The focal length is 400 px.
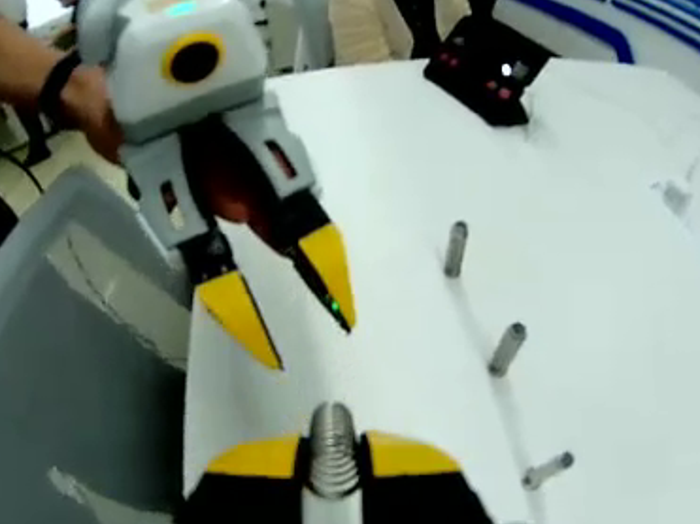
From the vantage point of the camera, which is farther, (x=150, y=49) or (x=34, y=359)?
(x=34, y=359)

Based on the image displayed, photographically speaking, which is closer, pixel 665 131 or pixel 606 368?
pixel 606 368

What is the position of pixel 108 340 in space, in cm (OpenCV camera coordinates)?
(-20.6, 6.9, 29.0)

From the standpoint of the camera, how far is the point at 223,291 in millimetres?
159

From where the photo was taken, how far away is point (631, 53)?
186.0 cm

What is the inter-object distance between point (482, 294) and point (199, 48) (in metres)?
0.289

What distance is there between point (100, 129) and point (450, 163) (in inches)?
15.32

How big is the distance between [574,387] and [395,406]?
143 millimetres

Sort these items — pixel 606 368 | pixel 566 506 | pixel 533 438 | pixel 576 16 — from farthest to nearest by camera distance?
pixel 576 16
pixel 606 368
pixel 533 438
pixel 566 506

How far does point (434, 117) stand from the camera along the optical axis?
0.548 meters

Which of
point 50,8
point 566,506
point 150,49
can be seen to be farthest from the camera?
point 50,8

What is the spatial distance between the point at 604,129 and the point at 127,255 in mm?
682

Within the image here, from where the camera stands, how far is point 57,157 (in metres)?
2.322

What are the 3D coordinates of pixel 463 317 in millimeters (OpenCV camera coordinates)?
(94, 47, 319)

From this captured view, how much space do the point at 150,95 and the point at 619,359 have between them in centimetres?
37.3

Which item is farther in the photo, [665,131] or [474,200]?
[665,131]

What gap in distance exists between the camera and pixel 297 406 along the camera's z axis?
27.6 centimetres

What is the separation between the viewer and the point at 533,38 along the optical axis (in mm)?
2905

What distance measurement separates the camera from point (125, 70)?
12.7 cm

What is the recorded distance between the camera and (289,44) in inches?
99.12

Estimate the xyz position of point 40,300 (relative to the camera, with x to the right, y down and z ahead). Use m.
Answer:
(-0.229, 0.031, 0.228)

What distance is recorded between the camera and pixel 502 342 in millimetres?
255

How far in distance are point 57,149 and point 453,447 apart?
11.035ft
